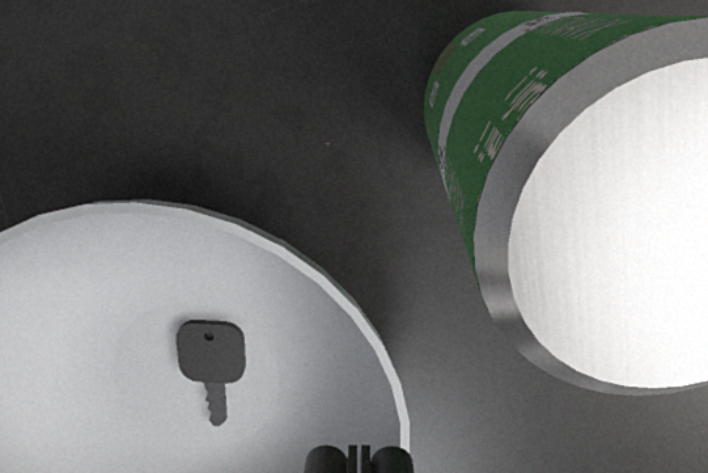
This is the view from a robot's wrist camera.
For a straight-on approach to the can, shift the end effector one inch right and three inches up.
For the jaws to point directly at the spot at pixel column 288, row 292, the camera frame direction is up.
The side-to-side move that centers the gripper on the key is two inches left.
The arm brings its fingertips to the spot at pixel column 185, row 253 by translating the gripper two inches left, one inch up and three inches forward.
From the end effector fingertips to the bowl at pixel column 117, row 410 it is six inches.
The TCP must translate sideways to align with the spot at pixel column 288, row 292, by one inch left.
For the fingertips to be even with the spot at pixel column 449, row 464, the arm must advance four inches.
